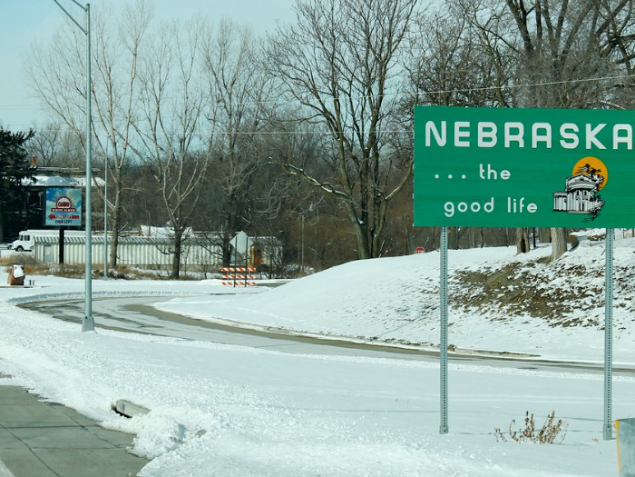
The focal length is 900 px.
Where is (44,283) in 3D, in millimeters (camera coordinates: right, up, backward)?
(-18387, -2995, -60910)

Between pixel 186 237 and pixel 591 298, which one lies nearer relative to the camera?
pixel 591 298

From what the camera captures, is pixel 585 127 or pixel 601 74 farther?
pixel 601 74

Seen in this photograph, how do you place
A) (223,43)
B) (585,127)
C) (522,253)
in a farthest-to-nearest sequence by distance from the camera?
(223,43) > (522,253) > (585,127)

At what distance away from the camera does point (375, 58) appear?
50.6m

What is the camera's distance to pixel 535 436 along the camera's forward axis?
9.41 m

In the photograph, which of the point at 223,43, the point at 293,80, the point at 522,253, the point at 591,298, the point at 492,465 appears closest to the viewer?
the point at 492,465

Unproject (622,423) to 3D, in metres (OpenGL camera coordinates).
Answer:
(2.06, -1.25, -6.14)

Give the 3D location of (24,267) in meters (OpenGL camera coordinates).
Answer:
(-23.20, -2.30, -71.59)

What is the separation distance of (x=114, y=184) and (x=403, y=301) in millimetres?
39973

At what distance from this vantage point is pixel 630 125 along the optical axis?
10472 millimetres

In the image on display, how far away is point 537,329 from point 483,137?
21.0 m

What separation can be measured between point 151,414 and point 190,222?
67.8 metres

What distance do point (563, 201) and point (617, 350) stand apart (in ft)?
58.9

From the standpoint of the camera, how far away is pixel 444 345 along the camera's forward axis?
953cm

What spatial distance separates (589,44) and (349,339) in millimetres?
13873

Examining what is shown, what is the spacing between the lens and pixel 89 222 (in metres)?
24.8

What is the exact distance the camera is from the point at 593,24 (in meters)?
33.1

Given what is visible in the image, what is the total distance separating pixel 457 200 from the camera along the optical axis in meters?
10.0

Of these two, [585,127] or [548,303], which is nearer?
[585,127]

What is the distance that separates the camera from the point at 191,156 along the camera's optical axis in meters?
73.5

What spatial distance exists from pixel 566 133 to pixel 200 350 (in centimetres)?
1277

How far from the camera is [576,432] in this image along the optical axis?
10.2 metres
